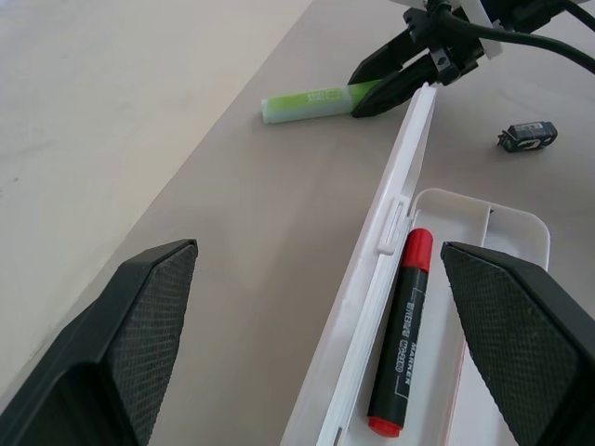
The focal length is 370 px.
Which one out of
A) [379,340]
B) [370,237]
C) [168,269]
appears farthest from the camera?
[379,340]

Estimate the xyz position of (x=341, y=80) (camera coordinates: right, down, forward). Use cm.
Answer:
(4.0, -13.0, 32.8)

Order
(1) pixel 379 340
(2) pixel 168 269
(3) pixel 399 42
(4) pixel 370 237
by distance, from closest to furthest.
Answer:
(2) pixel 168 269
(4) pixel 370 237
(1) pixel 379 340
(3) pixel 399 42

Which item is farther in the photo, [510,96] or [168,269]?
[510,96]

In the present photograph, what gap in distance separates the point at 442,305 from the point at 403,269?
0.112 feet

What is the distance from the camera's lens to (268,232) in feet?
0.848

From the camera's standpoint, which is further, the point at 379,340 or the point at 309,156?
the point at 309,156

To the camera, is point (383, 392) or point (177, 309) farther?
point (383, 392)

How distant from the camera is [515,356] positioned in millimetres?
70

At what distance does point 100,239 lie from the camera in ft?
0.883

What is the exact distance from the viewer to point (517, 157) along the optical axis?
0.275 m

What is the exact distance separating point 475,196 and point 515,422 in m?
0.218

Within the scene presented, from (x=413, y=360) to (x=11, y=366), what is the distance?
0.800 feet

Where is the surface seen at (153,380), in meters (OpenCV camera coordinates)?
(-0.028, 0.031, 0.071)

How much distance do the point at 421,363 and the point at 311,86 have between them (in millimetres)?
243

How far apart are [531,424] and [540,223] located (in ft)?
0.703

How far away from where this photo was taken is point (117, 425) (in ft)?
0.202

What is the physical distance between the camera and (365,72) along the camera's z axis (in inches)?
11.92

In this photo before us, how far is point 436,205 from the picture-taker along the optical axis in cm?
25.8

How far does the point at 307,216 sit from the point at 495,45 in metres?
0.171

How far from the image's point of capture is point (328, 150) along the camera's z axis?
0.290 metres

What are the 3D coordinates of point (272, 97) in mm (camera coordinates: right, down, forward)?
(-21, -108, 309)

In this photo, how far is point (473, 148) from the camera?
0.937ft
